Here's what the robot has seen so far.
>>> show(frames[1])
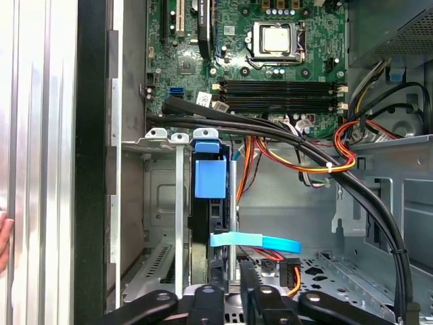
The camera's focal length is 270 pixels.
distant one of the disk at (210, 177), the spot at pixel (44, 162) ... spot at pixel (44, 162)
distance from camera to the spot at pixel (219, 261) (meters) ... 0.19
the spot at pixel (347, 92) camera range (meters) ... 0.34
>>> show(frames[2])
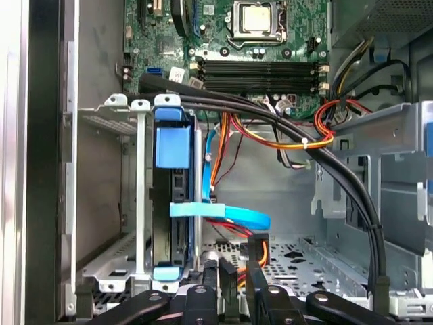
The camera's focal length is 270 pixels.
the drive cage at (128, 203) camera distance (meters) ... 0.33
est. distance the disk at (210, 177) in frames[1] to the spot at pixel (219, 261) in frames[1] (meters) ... 0.06
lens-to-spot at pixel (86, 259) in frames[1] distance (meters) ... 0.17
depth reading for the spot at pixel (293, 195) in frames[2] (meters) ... 0.34
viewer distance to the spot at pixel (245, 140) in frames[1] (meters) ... 0.27
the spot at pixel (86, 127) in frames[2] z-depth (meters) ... 0.23
